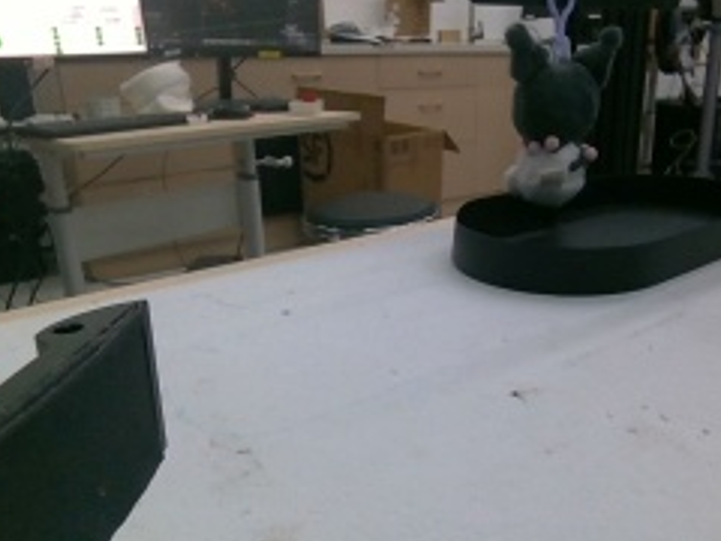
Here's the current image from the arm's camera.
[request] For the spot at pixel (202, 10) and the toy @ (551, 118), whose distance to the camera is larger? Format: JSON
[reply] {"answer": "spot at pixel (202, 10)"}
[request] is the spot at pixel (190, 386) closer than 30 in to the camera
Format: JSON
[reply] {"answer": true}
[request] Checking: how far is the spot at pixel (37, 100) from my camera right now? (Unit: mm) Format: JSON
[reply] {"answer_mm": 1850}
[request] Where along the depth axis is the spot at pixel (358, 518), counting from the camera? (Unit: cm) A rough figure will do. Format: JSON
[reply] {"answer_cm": 21}
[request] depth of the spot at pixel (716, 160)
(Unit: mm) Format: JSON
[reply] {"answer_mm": 3563}
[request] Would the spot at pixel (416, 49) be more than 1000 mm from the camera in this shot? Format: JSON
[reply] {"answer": true}
